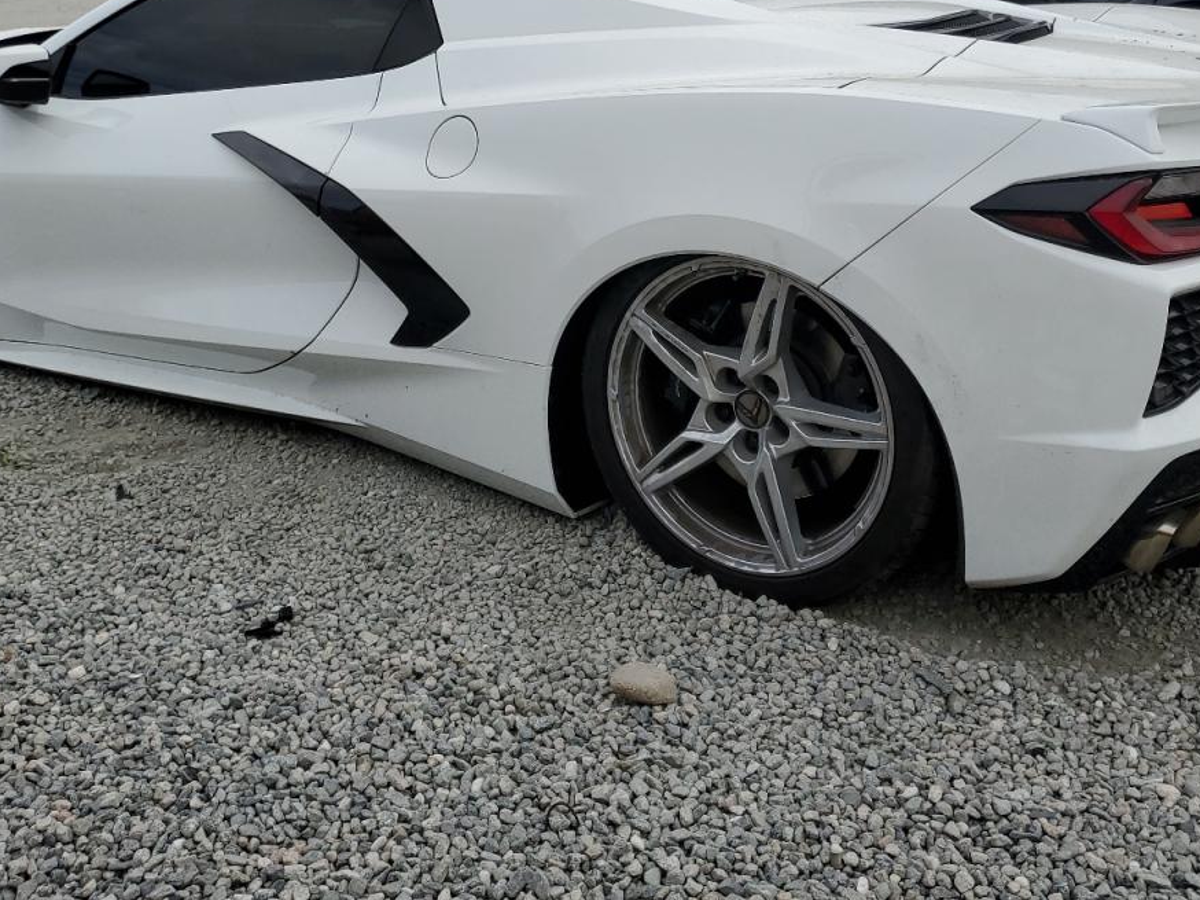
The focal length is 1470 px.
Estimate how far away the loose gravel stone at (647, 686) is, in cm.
262.3
